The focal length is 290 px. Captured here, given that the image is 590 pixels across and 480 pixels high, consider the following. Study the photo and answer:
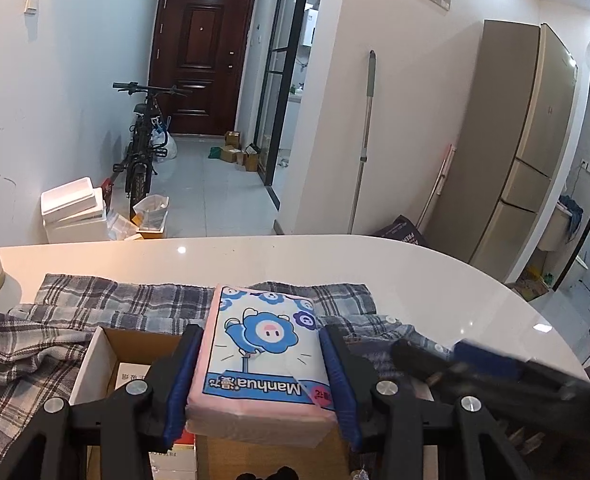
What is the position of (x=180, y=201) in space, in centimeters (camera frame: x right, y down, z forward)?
(-82.4, -28.5, 200.6)

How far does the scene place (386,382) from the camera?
0.08m

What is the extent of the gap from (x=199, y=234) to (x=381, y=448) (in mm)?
1736

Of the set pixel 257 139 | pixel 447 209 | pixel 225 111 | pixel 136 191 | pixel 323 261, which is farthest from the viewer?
pixel 225 111

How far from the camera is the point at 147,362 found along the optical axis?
0.18 meters

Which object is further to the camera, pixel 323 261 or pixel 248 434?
pixel 323 261

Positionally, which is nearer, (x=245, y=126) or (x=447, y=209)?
(x=447, y=209)

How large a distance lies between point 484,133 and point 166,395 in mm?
1821

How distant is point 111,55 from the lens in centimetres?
148.3

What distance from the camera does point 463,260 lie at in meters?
1.53

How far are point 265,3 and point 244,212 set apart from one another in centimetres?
246.5

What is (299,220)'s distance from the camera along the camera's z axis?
1.54 m

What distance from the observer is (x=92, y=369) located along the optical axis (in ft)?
0.47

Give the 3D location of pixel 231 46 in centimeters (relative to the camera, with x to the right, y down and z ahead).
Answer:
(-72.0, -246.2, 308.1)

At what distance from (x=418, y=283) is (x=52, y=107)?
1481 mm

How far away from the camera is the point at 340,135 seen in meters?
1.34

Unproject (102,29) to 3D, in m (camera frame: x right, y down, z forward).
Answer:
(-1.146, -1.367, 1.192)

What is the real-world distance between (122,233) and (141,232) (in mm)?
107

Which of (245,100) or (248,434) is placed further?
(245,100)

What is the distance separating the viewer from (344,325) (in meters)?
0.28

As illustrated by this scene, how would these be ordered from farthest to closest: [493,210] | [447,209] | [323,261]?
[447,209]
[493,210]
[323,261]

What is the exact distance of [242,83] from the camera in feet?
10.96

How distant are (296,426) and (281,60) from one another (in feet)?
8.45
